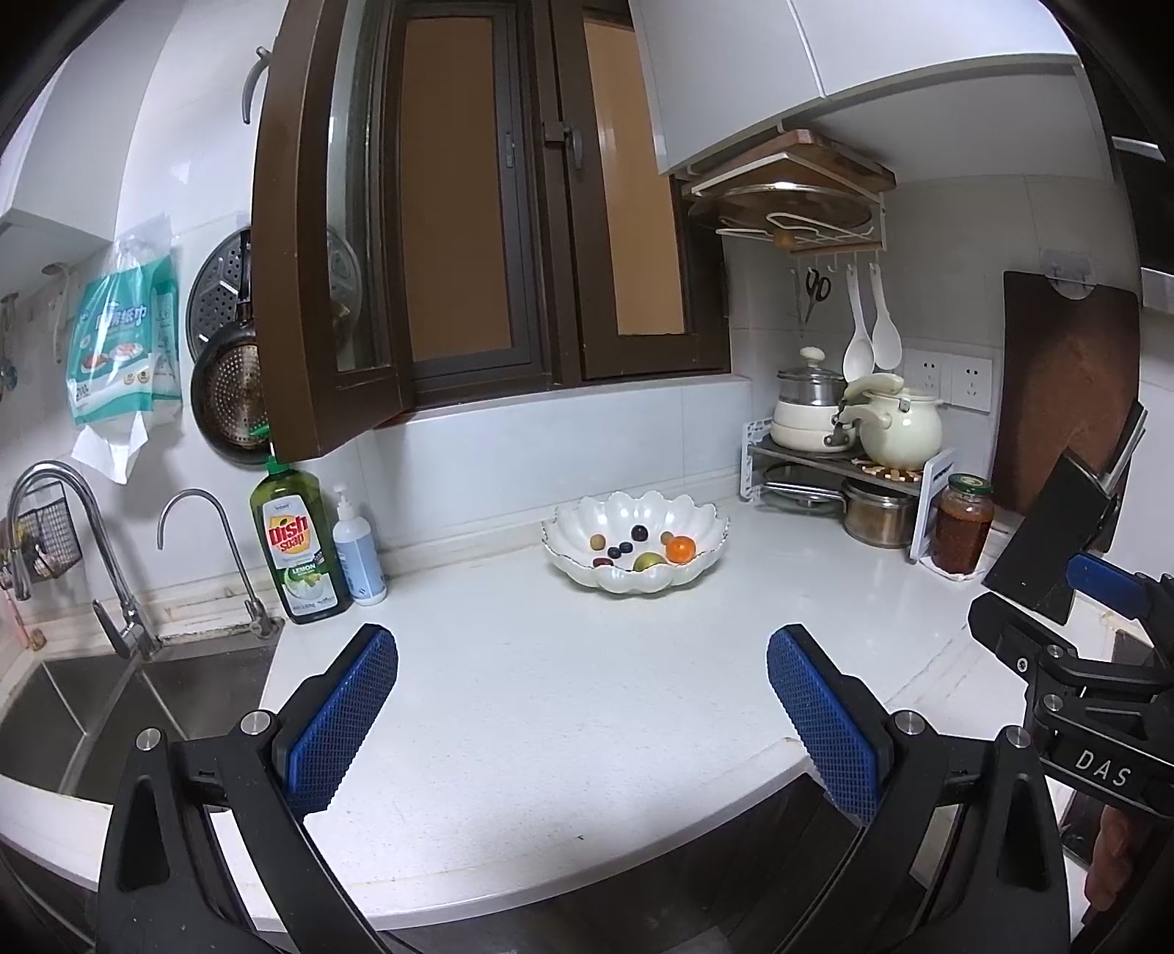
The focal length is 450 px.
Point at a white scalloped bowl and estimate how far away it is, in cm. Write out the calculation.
Position in the image: (569, 534)
Endpoints: (543, 544), (725, 540)
Span in the image = sqrt((725 - 543)^2 + (544 - 540)^2) = 182 px
Real span ≈ 27.3 cm
Distance = focal length * real span / span in the image = 450 * 27.3 / 182 = 67.5 cm
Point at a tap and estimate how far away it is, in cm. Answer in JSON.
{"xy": [258, 621], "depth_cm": 54.3}
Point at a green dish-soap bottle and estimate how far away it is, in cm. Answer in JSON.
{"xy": [291, 518], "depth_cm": 53.2}
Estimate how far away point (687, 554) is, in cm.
66.2
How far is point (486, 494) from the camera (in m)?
0.754
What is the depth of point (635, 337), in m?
0.843
